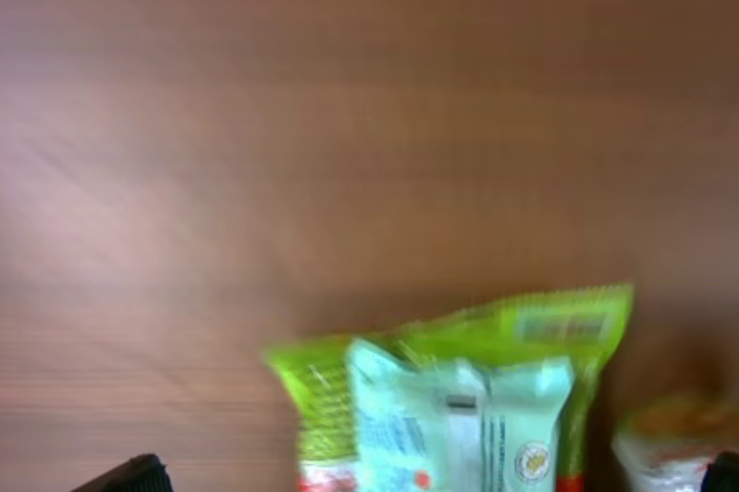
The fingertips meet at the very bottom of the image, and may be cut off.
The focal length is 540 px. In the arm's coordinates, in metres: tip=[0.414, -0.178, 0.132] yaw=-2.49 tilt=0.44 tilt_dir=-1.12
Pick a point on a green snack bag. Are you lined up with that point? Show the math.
Green snack bag: pixel (456, 421)
Where the gripper would land: (411, 374)
Gap right in the image ≈ 0.016 m
Gap up in the image ≈ -0.017 m
Image right, in the arm's axes = (cos(yaw), sin(yaw)) = (cos(-2.49), sin(-2.49)) = (-0.795, -0.606)
Image up, in the arm's axes = (-sin(yaw), cos(yaw)) = (0.606, -0.795)
Move = gap right · image right + gap up · image up = 0.016 · (-0.795, -0.606) + (-0.017) · (0.606, -0.795) = (-0.023, 0.004) m
Target = tip + move = (0.414, -0.178) + (-0.023, 0.004) = (0.391, -0.174) m
Distance to move = √((-0.023)² + 0.004²) = 0.023 m
Lined up (within 0.02 m)? 0.023 ≥ 0.02, so no
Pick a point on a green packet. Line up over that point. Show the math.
Green packet: pixel (540, 326)
Where the gripper would land: (411, 374)
Gap right in the image ≈ 0.053 m
Gap up in the image ≈ 0.018 m
Image right, in the arm's axes = (cos(yaw), sin(yaw)) = (cos(-2.49), sin(-2.49)) = (-0.795, -0.606)
Image up, in the arm's axes = (-sin(yaw), cos(yaw)) = (0.606, -0.795)
Move = gap right · image right + gap up · image up = 0.053 · (-0.795, -0.606) + 0.018 · (0.606, -0.795) = (-0.031, -0.046) m
Target = tip + move = (0.414, -0.178) + (-0.031, -0.046) = (0.383, -0.224) m
Distance to move = √((-0.031)² + (-0.046)²) = 0.055 m
Lined up already (within 0.02 m)? 0.055 ≥ 0.02, so no
